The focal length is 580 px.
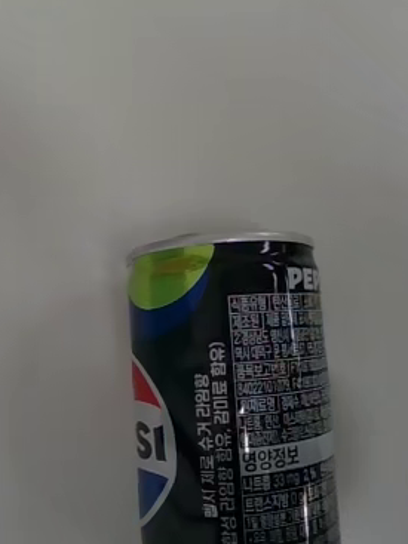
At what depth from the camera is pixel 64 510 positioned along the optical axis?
0.573 feet

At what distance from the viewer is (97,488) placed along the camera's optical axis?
0.579ft

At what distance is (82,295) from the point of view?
18.4cm

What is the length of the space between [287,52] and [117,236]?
8.6 cm

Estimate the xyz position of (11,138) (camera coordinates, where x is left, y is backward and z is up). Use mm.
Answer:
(62, -190, 43)

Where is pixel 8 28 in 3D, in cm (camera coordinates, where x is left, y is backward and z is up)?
(6.5, -19.5, 8.0)

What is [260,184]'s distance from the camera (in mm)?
194

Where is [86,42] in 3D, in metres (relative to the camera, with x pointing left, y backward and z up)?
(0.039, -0.196, 0.076)

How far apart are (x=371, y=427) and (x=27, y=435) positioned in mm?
109

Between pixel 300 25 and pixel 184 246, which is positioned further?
pixel 300 25

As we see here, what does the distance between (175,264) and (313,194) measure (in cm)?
7.4

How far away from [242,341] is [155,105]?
0.316ft

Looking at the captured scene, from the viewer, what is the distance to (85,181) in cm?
18.9

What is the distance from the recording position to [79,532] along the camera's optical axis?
0.174 m

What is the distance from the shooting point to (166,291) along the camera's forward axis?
141 millimetres

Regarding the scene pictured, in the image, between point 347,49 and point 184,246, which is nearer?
point 184,246

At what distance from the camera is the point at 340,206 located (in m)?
0.196

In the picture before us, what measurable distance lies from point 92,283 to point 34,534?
79 mm

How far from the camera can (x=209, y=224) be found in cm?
19.1

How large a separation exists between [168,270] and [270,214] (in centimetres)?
6.3

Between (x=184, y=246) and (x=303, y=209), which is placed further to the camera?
(x=303, y=209)
